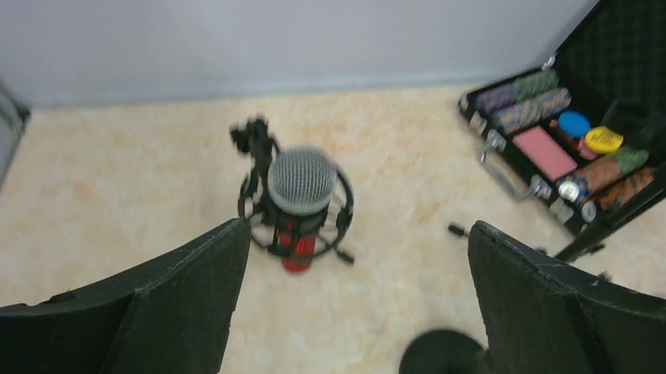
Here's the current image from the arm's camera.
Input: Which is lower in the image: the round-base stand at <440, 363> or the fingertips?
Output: In the image, the round-base stand at <440, 363> appears lower than the fingertips.
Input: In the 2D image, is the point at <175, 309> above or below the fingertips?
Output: In the 2D image, the point at <175, 309> is below the fingertips.
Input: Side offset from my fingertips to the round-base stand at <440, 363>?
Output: Should be 9.2 cm to the right.
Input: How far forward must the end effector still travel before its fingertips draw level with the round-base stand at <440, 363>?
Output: That'd be 3.0 cm.
